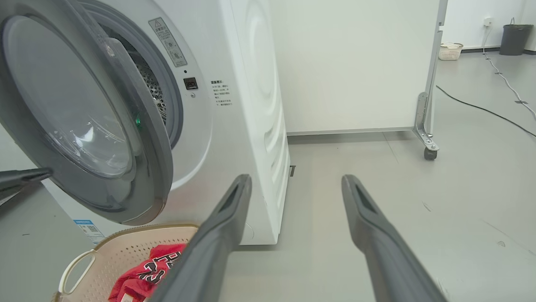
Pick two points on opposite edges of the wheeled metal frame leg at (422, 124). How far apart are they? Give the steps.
True size ≈ 27.0 cm
Edge pixels: (417, 99), (430, 159)
Size in the image = sqrt((430 - 417)^2 + (159 - 99)^2) = 61 px
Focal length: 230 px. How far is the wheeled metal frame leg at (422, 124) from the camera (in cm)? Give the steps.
Depth = focal length * true size / size in the image = 230 * 27.0 / 61 = 101.8 cm
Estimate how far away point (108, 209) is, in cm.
44.7
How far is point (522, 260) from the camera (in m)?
0.53
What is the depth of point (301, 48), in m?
0.93
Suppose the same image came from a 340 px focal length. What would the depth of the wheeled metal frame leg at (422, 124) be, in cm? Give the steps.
Depth = focal length * true size / size in the image = 340 * 27.0 / 61 = 150.5 cm
